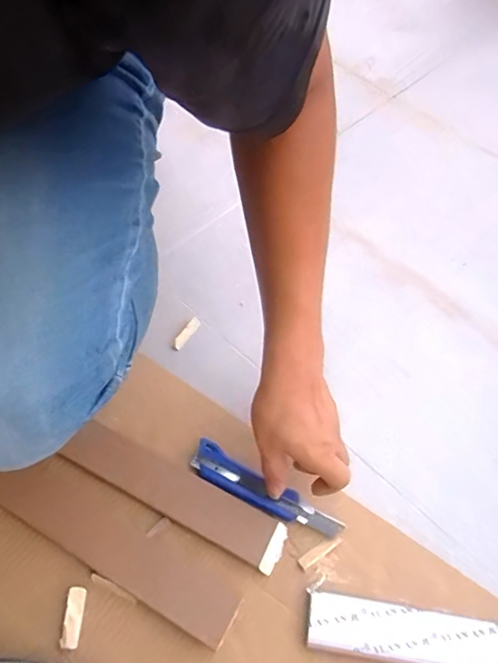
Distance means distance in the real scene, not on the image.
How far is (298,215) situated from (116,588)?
0.397 metres

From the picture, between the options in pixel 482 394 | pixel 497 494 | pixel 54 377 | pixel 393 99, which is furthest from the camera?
pixel 393 99

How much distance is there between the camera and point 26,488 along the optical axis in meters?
0.537

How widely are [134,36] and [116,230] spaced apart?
0.157m

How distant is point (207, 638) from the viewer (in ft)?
1.538

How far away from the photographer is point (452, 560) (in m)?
0.544

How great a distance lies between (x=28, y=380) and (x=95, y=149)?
0.553 feet

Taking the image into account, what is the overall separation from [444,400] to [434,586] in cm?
23.0

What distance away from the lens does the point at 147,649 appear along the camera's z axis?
18.81 inches

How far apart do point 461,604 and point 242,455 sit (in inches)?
10.53

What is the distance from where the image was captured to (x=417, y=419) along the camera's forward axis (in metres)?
0.638

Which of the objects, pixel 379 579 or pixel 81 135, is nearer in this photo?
pixel 81 135

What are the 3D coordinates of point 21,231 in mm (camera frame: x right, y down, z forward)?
(-139, -61, 308)

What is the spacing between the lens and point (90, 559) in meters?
0.497

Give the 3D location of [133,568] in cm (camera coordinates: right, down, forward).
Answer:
(-11.3, 23.3, 49.5)

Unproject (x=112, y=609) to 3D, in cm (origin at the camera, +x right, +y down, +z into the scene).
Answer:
(-13.3, 27.1, 49.1)

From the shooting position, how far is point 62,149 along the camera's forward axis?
337 millimetres

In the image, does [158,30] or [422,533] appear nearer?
[158,30]

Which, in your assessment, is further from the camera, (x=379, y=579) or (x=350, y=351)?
(x=350, y=351)

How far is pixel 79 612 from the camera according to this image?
0.483 metres

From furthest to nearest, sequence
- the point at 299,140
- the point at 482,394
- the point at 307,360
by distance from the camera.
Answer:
1. the point at 482,394
2. the point at 307,360
3. the point at 299,140

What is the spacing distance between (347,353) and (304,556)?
0.261 meters

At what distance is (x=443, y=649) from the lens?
1.592 ft
